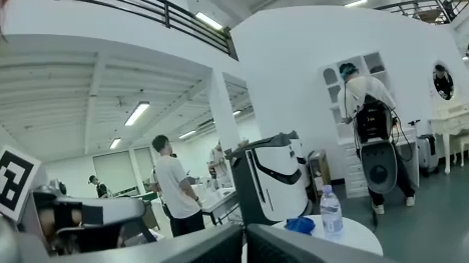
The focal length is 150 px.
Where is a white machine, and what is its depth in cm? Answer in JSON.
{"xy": [269, 179], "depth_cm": 137.4}
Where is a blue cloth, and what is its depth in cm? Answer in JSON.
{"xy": [304, 225], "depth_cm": 51.6}
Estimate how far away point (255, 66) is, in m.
2.647
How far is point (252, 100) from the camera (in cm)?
282.5
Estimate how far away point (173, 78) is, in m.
2.379
